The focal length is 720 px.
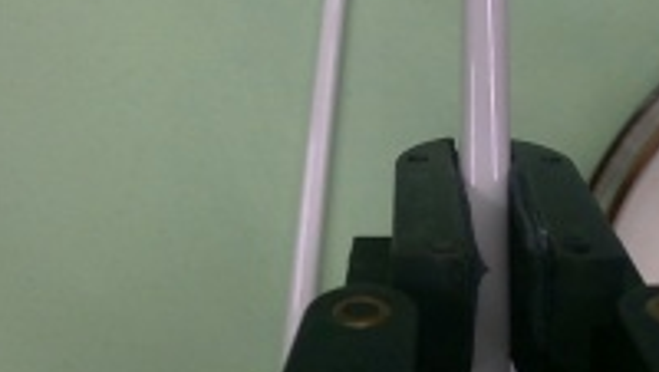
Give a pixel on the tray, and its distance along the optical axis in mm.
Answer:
(21,11), 209 mm

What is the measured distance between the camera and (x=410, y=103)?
0.188 metres

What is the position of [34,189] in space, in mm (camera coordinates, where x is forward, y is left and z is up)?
(204, 79, -1)

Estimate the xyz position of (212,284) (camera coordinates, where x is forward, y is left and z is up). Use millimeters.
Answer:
(193, 30, -26)

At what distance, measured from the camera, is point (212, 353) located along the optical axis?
191 mm

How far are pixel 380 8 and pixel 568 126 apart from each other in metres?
0.059

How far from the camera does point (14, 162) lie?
0.205 m

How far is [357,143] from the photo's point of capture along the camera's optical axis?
189mm

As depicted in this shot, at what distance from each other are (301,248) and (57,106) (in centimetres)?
7.8

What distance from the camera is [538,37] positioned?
0.600 ft

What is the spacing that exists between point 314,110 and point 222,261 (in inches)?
1.83

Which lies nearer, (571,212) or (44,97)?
(571,212)

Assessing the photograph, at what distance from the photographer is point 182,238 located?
19.5 cm

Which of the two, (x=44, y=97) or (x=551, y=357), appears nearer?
(x=551, y=357)

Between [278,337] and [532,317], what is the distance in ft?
0.385

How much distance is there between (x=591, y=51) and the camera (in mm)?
180

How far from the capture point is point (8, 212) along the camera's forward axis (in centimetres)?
20.4

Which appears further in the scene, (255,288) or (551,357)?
(255,288)
